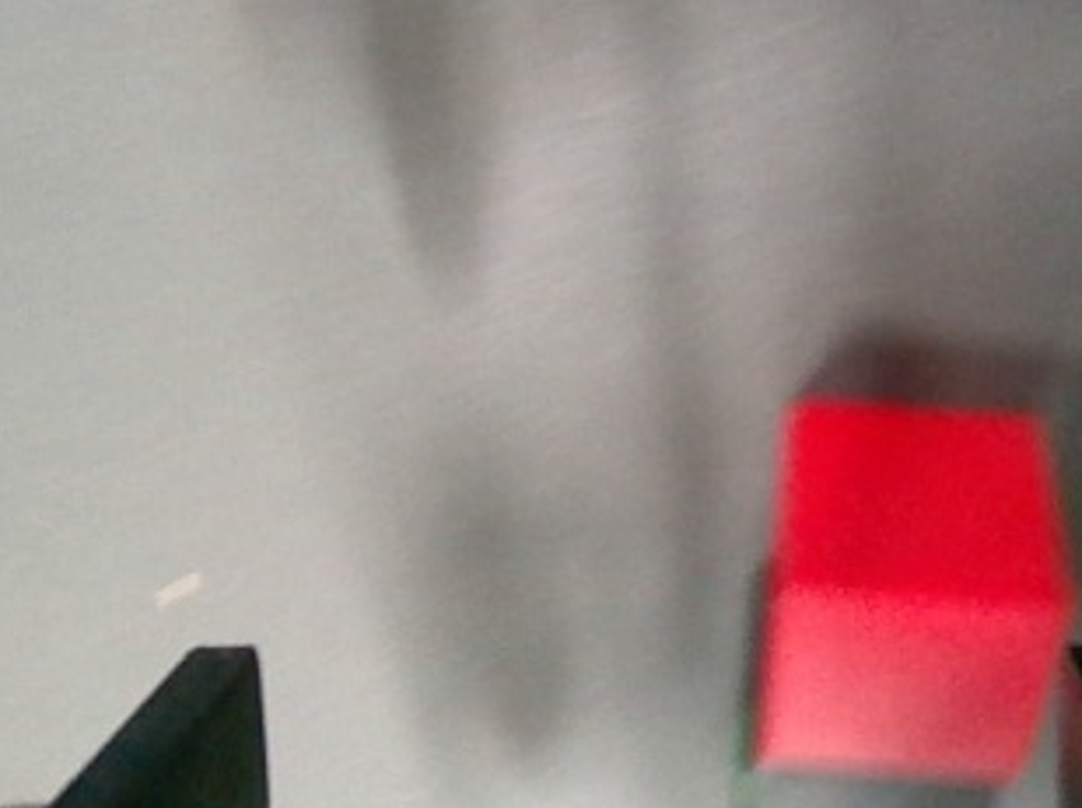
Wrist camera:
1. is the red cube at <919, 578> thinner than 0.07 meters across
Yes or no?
Yes
